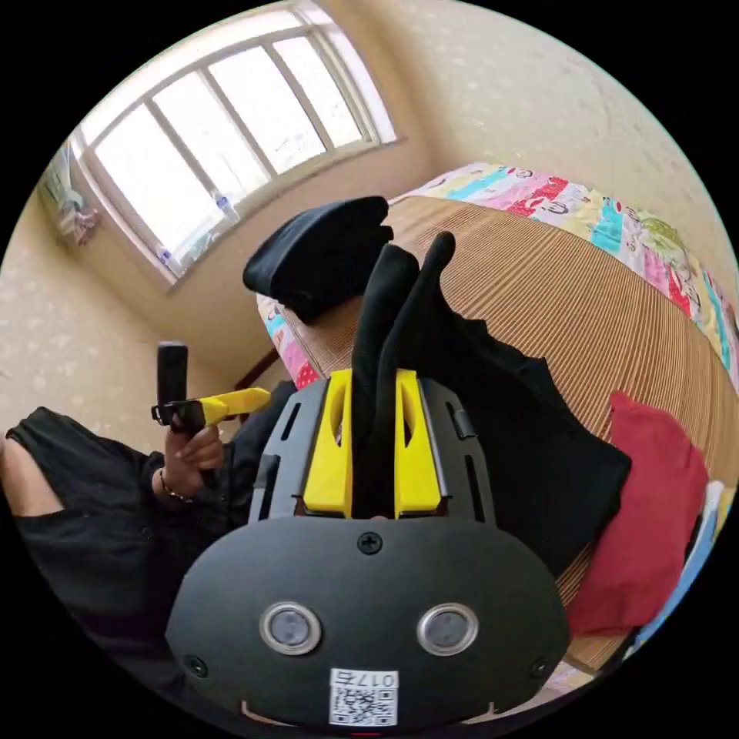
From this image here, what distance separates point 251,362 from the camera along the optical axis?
1.745 meters

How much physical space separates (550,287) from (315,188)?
1.625 metres

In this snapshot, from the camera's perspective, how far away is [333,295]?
2.036 ft

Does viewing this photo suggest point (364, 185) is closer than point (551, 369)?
No

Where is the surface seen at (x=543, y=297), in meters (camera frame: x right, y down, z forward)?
(0.432, -0.202, 0.419)

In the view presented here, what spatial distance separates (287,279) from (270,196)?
127.2 centimetres

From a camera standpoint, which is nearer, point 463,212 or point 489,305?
point 489,305

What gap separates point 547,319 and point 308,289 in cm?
60.5

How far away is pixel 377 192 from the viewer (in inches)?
54.19

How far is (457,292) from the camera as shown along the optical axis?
1.701 feet

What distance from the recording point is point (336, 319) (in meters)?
0.632

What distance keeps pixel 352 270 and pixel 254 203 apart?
125.0 centimetres

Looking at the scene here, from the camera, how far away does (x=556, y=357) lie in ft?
1.142

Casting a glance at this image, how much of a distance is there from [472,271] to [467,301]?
0.431 ft

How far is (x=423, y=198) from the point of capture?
0.909m

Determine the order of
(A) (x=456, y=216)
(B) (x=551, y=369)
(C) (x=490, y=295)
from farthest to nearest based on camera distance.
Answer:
(A) (x=456, y=216) > (C) (x=490, y=295) > (B) (x=551, y=369)

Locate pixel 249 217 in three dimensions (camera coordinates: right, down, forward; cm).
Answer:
(-83.7, -111.2, 112.1)

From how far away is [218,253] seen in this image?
115.3 cm

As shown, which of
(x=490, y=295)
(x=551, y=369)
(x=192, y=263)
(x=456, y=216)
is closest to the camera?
(x=551, y=369)

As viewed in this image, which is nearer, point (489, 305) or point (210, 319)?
point (489, 305)

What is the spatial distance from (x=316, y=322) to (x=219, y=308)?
126.8 centimetres

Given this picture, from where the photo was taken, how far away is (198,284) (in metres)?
1.193

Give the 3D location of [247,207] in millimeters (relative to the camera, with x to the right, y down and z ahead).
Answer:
(-848, -1174, 1074)
